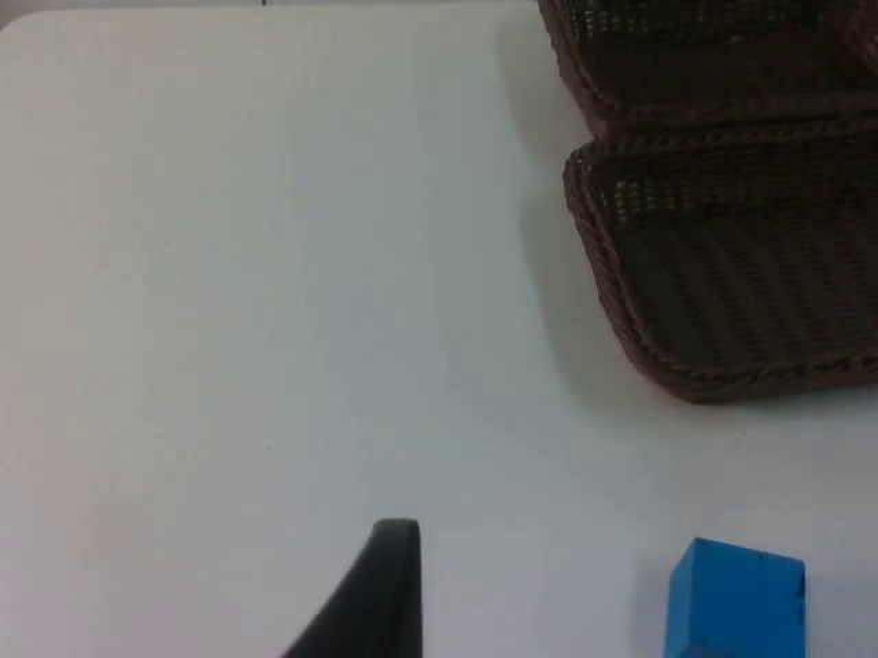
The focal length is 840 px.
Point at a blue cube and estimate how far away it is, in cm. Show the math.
Location: (736, 602)
Edge pixels: (670, 598), (804, 598)
Span in the image = 804 − 670 = 134 px
Physical span ≈ 5.9 cm
Depth = focal length × physical span / span in the image = 840 × 5.9 / 134 = 37.0 cm
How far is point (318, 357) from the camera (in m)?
0.503
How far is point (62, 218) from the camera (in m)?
0.569
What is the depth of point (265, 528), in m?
0.436
